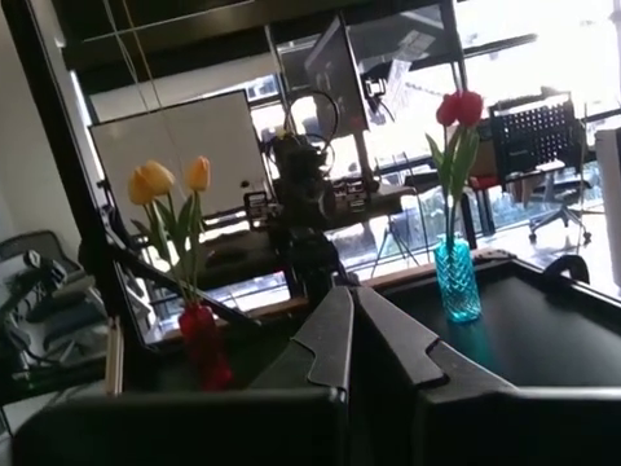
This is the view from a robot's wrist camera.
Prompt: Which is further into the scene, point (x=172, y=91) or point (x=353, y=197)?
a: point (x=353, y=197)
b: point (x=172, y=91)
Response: b

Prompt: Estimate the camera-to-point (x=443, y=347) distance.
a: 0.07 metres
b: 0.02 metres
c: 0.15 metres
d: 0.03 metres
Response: a

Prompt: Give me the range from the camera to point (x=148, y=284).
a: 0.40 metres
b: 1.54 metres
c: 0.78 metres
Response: c

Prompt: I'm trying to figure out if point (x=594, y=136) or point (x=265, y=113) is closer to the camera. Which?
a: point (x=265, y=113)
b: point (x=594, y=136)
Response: b

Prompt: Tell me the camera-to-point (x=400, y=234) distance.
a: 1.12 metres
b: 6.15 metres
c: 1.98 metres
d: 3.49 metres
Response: d

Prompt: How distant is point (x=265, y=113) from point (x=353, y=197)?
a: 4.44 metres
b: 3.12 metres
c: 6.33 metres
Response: b

